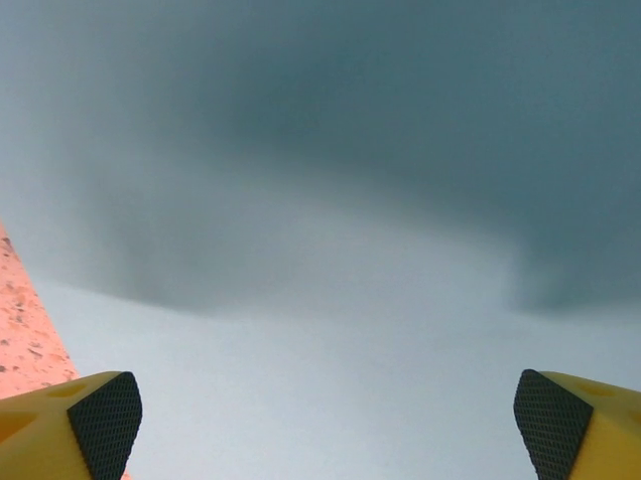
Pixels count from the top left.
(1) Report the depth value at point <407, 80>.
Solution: Somewhere near 3.3 in.
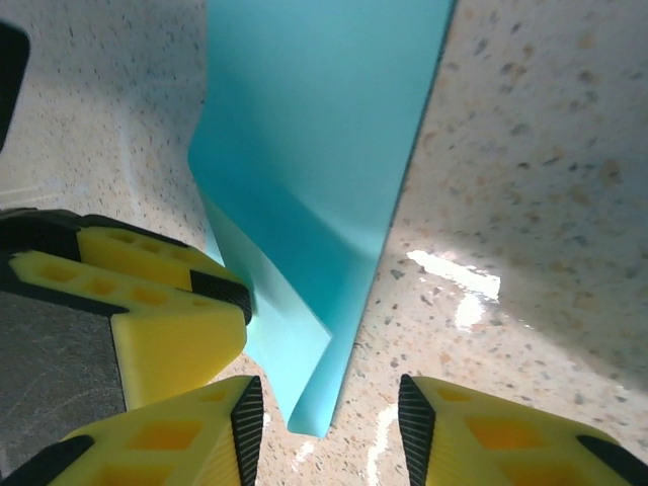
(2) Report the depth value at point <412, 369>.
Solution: Somewhere near 5.2 in.
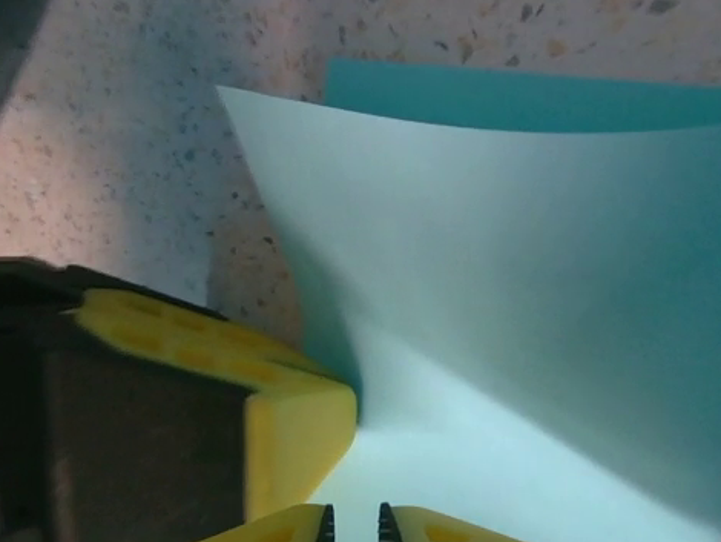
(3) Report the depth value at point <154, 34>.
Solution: Somewhere near 6.3 in.
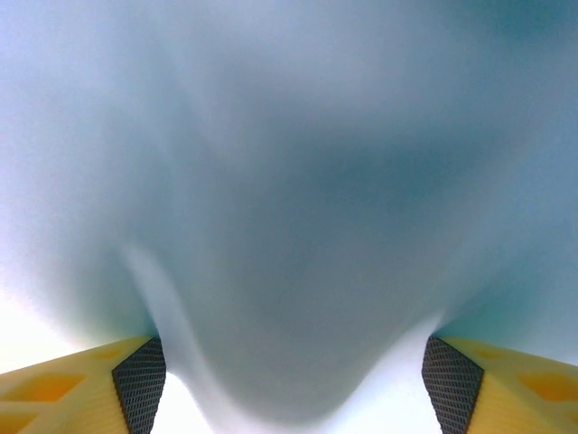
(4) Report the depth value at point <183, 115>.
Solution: Somewhere near 2.5 in.
